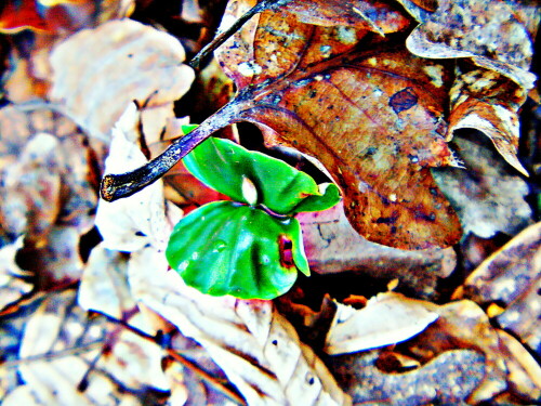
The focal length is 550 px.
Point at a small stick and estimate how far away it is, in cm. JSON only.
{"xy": [162, 160], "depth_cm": 11.2}
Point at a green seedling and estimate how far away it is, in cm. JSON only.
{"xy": [246, 222], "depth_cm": 13.8}
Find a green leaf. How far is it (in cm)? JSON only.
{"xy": [256, 175], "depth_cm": 13.2}
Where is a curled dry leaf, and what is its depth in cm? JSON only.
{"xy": [370, 256], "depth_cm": 14.8}
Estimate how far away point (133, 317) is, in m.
0.15
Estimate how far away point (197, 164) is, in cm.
13.4
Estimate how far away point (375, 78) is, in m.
0.14
